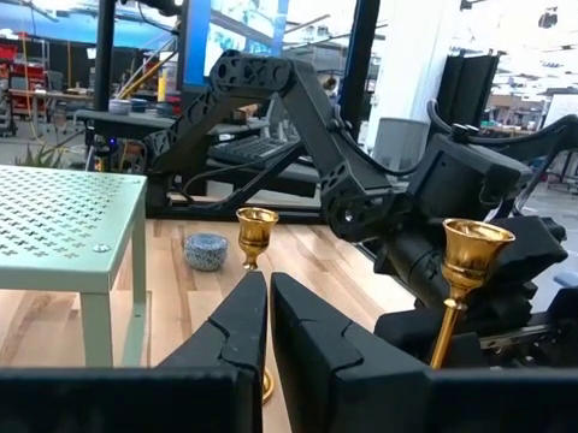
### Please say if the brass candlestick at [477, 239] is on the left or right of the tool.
right

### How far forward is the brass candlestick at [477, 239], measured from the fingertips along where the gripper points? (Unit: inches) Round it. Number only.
3

